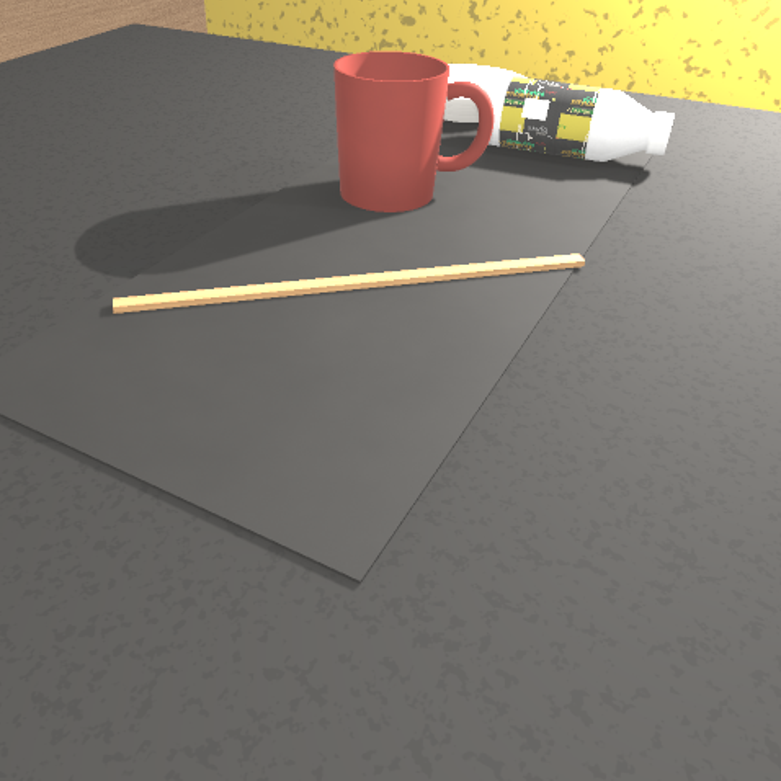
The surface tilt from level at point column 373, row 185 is 87 deg.
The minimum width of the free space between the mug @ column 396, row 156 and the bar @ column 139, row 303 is 0.085 m.
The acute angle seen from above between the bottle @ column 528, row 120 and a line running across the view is 20 deg.
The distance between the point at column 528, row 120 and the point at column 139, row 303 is 0.334 m.
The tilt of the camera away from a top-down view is 52 deg.
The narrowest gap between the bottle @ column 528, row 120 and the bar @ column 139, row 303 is 0.152 m.
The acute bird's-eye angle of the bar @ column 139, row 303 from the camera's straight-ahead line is 73 deg.
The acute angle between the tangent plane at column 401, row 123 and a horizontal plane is 87 deg.
